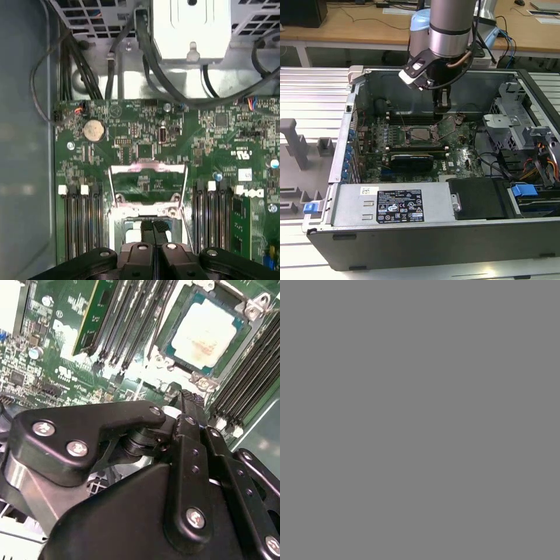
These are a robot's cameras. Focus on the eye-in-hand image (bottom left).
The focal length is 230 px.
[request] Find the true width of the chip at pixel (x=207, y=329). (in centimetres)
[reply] I'd say 4 centimetres.
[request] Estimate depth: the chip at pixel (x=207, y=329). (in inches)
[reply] About 7 inches from the camera.
